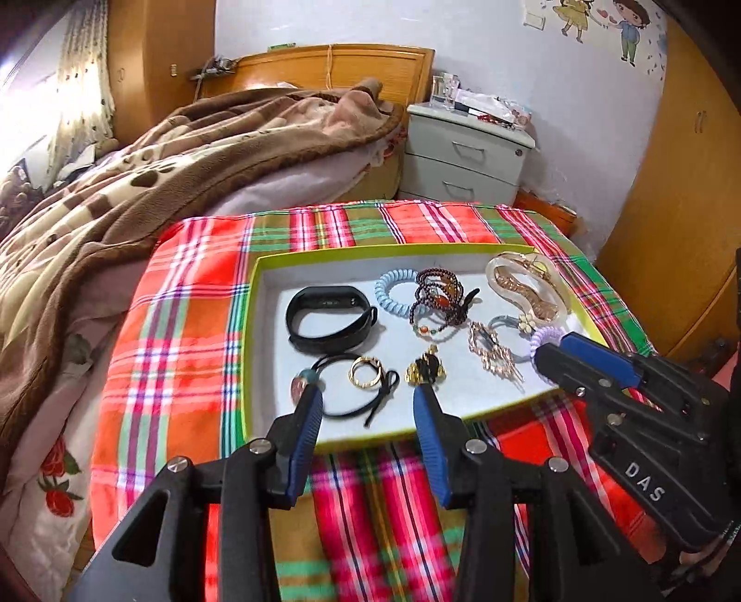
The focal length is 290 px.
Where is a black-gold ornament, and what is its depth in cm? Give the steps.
Position in the image: (426, 371)
Endpoints: (405, 375), (440, 361)
Size in the image = sqrt((440 - 405)^2 + (375 - 361)^2) = 38 px
True size ≈ 2.4 cm
Distance = focal length * true size / size in the image = 290 * 2.4 / 38 = 18.3 cm
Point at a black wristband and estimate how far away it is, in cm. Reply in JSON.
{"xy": [329, 320], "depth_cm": 21.5}
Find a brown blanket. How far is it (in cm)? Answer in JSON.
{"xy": [162, 185], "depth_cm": 33.6}
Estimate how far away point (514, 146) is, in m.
0.639
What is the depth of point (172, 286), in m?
0.220
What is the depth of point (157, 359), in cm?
17.5
